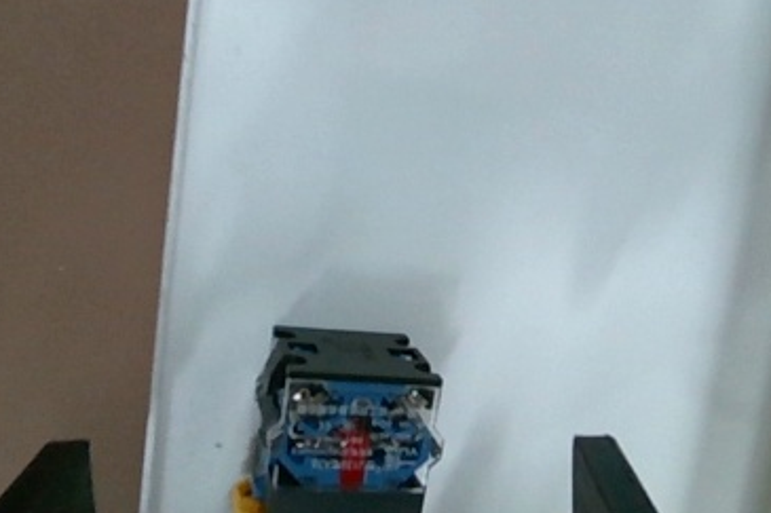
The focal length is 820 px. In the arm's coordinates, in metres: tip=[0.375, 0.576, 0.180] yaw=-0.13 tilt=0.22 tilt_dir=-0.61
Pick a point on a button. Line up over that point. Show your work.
Button: at (343, 450)
Going straight down, the gripper lands at: (319, 408)
Offset right in the image ≈ 0.005 m
Offset up in the image ≈ -0.010 m
Image right, in the arm's axes = (cos(yaw), sin(yaw)) = (cos(-0.13), sin(-0.13)) = (0.992, -0.130)
Image up, in the arm's axes = (-sin(yaw), cos(yaw)) = (0.130, 0.992)
Move = offset right * image right + offset up * image up = 0.005 * (0.992, -0.130) + (-0.010) * (0.130, 0.992) = (0.004, -0.011) m
New position = tip + move = (0.375, 0.576) + (0.004, -0.011) = (0.379, 0.565) m
Distance to move = sqrt(0.004^2 + (-0.011)^2) = 0.012 m
Lined up to begin with (within 0.02 m)? 0.012 < 0.02, so yes
